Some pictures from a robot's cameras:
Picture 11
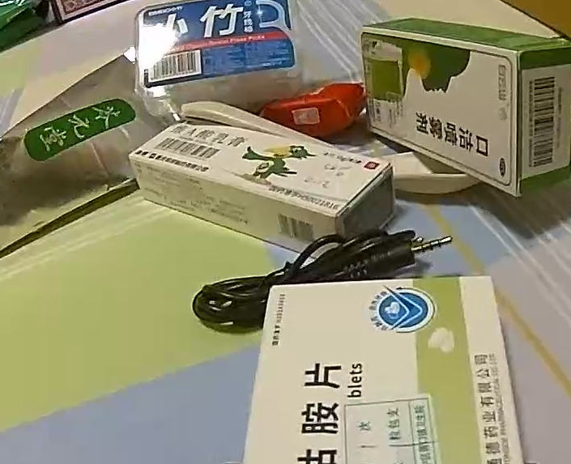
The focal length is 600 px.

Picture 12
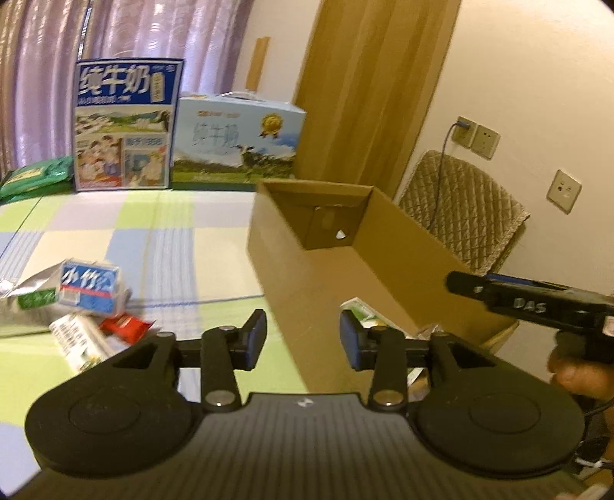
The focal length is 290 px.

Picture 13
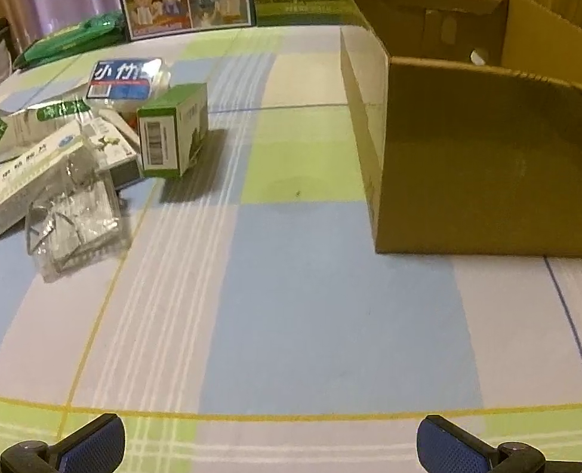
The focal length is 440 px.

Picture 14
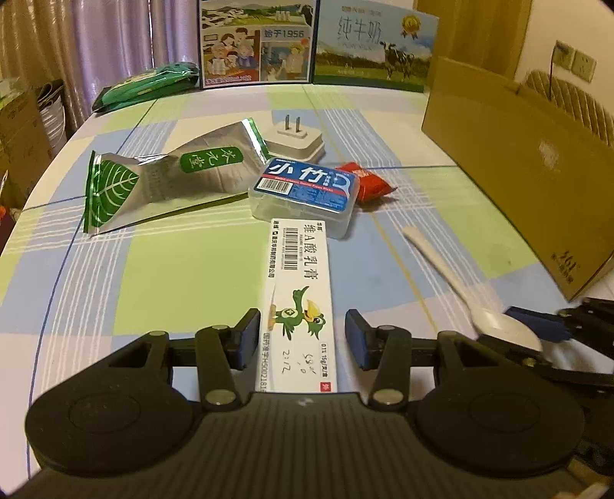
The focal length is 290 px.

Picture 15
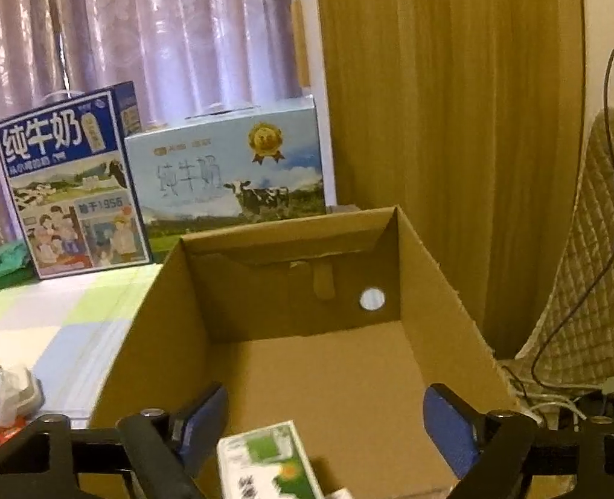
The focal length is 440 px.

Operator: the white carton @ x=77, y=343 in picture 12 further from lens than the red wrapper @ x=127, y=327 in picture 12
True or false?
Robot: false
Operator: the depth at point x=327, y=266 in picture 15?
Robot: 432 mm
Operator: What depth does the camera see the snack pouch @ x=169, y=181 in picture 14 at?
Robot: 225 mm
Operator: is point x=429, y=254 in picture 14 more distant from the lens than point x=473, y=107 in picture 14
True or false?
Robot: false
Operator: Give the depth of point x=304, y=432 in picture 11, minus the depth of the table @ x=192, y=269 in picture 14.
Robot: -54 mm
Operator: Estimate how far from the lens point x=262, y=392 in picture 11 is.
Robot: 157 mm
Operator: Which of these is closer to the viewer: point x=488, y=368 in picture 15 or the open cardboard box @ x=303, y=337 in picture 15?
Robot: point x=488, y=368 in picture 15
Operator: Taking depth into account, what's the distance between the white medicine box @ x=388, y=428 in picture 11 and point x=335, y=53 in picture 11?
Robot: 297 mm
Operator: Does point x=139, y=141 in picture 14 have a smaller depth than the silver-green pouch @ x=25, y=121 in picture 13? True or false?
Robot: true
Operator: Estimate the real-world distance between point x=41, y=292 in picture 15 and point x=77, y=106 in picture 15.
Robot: 299 mm
